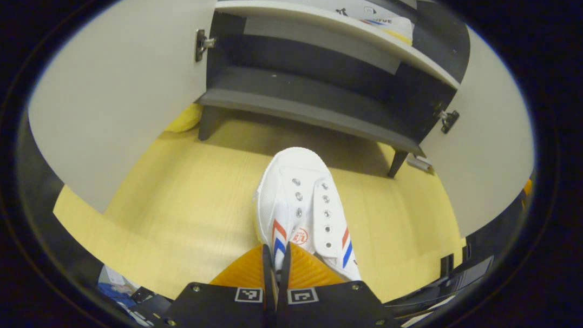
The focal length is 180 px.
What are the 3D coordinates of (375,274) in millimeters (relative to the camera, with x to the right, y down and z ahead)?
(103, 147, 144)

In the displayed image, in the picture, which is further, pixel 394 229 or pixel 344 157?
pixel 344 157

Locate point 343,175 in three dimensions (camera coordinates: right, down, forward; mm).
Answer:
(75, 19, 242)

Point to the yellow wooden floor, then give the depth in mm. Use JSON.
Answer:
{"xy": [184, 208], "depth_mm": 156}

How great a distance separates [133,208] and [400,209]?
1.200 feet

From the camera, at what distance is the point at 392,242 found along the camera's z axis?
179mm

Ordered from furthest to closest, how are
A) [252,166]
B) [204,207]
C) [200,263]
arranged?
[252,166], [204,207], [200,263]

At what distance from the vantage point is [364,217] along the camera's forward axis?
7.83 inches

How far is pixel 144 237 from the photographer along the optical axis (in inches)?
4.62

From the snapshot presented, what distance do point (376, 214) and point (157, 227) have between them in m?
0.267

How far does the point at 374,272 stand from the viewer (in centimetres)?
14.7

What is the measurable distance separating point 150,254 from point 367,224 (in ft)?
0.836

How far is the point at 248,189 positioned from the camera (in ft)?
0.634

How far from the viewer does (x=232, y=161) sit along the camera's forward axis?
0.705ft

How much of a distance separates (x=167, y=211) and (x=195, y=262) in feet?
0.231

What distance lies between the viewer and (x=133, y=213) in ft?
0.423

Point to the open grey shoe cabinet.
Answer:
(320, 99)

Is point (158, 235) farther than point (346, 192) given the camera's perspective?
No

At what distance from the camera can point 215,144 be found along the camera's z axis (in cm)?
22.7
